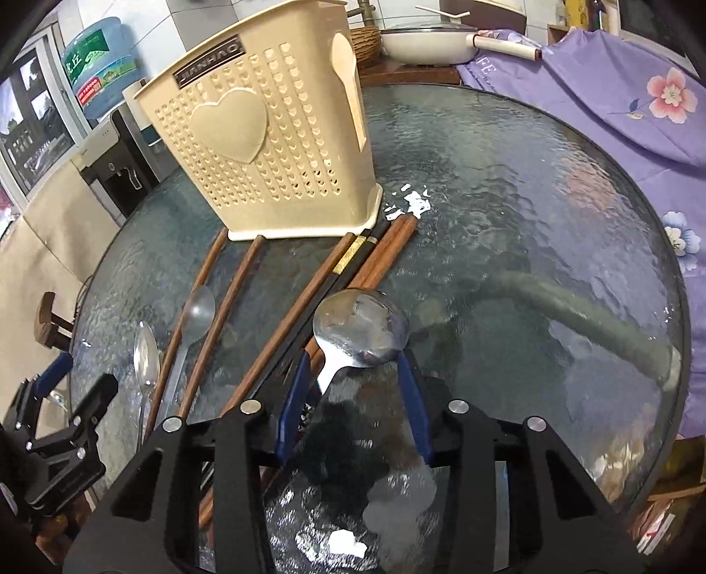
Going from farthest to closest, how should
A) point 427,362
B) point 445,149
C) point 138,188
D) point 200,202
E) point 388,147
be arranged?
point 138,188, point 200,202, point 388,147, point 445,149, point 427,362

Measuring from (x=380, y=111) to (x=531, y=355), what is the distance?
379mm

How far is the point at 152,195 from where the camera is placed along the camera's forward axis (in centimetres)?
40.6

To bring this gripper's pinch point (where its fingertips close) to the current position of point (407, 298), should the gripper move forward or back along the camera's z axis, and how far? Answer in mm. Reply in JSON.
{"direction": "forward", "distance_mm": 24}

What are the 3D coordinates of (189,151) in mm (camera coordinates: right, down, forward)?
(-113, -92, 146)

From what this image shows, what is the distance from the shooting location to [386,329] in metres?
0.12

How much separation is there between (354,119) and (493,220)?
11.8 cm

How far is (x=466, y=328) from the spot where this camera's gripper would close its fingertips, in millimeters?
61

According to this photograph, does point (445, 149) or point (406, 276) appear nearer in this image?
point (406, 276)

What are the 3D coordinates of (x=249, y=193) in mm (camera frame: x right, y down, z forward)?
(-74, -66, 178)

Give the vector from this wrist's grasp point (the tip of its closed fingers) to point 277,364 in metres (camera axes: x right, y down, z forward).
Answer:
(-0.043, 0.008, 0.012)

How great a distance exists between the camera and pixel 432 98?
1.178 ft

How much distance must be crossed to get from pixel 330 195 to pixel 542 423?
0.16 metres

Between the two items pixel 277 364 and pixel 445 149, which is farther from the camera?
pixel 445 149

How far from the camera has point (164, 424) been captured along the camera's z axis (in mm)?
61

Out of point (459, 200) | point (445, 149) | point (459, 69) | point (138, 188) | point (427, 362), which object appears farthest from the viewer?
point (138, 188)

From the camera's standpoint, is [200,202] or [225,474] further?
[200,202]

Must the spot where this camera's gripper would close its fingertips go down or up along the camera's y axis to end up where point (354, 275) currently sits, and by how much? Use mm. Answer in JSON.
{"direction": "up", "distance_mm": 42}

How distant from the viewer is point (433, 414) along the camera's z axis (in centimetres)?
7.5

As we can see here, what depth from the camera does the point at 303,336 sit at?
0.484 feet

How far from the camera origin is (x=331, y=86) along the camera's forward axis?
0.11 m

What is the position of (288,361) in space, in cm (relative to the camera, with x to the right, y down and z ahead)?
(-3.5, 4.2, 14.1)

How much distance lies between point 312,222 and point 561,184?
0.738 feet

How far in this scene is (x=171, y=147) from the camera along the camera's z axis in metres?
0.14

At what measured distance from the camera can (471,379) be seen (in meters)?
0.12

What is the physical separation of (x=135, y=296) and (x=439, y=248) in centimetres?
29.8

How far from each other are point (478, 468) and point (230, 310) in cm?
17.5
